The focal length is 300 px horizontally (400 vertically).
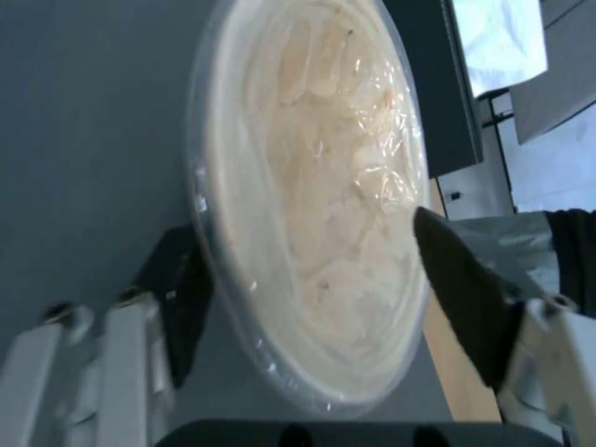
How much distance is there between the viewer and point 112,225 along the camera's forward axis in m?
0.11

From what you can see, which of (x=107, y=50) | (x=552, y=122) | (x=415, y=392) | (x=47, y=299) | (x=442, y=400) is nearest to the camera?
(x=47, y=299)

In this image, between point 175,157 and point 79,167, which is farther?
point 175,157

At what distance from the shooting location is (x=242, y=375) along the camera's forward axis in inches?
5.83

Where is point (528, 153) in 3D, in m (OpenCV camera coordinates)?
(1.688, -0.391, 2.173)

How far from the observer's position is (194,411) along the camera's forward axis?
0.13 m

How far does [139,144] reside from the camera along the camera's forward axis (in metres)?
0.12

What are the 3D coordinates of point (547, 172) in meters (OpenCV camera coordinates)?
(1.804, -0.283, 2.149)

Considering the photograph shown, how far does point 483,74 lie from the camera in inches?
14.77

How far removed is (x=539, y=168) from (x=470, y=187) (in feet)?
1.68

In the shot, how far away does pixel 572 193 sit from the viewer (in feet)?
6.92

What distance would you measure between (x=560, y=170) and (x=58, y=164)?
2.80m

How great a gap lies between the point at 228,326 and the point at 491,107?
2.54m

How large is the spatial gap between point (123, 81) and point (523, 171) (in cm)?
274.8

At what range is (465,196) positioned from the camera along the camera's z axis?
8.717 ft

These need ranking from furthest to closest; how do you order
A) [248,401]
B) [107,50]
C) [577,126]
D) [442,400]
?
[577,126]
[442,400]
[248,401]
[107,50]

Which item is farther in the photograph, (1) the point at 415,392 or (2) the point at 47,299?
(1) the point at 415,392

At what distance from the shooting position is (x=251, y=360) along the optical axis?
15.4 centimetres

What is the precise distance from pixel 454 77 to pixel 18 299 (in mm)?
373

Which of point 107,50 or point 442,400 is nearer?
point 107,50

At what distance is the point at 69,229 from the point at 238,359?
83 mm

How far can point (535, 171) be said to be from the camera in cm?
218.0

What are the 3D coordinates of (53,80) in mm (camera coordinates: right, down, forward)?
(-85, -38, 103)
